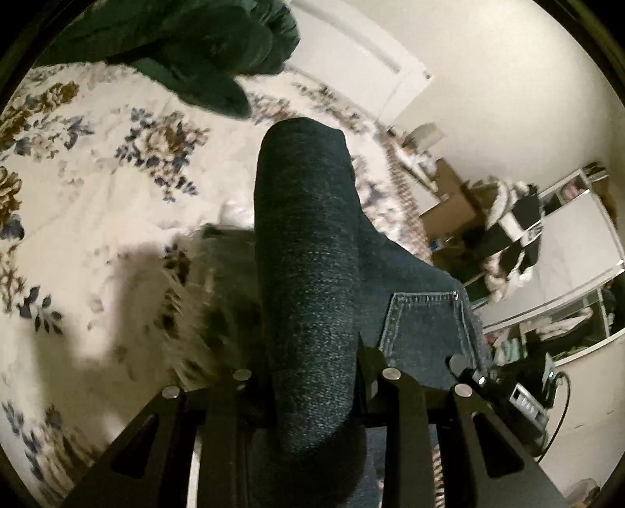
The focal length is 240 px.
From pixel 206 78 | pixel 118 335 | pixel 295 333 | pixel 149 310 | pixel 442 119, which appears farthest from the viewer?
pixel 442 119

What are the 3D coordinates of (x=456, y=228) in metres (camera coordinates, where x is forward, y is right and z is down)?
(1.444, 1.005, -0.186)

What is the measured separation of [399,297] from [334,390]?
0.457 ft

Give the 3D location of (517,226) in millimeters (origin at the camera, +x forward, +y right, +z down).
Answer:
(1058, 1258, -186)

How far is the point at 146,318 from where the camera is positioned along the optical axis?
0.688ft

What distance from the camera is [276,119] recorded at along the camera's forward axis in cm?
53.6

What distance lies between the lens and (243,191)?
37.6 cm

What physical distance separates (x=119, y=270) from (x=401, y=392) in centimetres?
29.2

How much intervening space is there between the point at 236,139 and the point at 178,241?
256 millimetres

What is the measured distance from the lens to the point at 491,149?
1249mm

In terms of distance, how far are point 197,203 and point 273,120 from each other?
344 mm

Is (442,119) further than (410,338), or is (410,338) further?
(442,119)

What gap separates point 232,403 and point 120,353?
21.7 cm

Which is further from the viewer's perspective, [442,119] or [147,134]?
[442,119]

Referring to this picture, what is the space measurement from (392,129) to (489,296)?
4.062 feet

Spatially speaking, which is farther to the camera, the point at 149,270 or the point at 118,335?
the point at 149,270

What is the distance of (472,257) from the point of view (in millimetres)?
1329

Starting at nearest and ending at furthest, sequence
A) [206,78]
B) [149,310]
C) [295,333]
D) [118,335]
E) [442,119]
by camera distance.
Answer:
[295,333] < [118,335] < [149,310] < [206,78] < [442,119]

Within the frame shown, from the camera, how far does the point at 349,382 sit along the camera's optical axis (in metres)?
0.075

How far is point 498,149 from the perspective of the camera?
1236 millimetres

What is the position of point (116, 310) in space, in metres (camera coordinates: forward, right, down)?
(0.190, -0.215, 0.058)

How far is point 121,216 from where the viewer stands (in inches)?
9.05

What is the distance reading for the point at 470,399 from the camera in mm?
56
